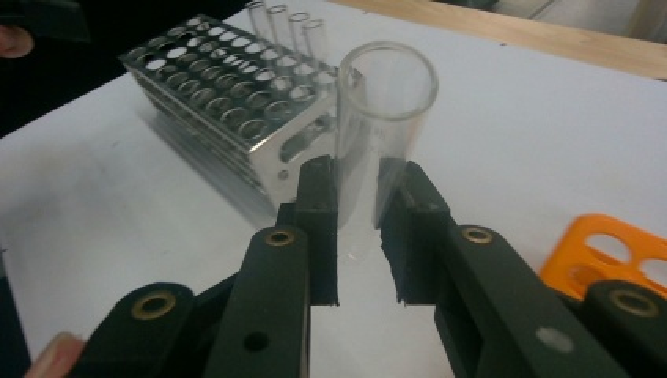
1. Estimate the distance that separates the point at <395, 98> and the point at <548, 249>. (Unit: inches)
7.8 in
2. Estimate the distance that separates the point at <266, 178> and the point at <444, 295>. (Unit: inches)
7.0 in
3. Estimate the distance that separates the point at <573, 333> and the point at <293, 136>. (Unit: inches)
8.2 in
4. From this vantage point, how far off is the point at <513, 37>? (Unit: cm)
41.7 cm
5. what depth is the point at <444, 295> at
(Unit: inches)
3.1 in
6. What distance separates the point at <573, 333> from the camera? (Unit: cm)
4.9 cm
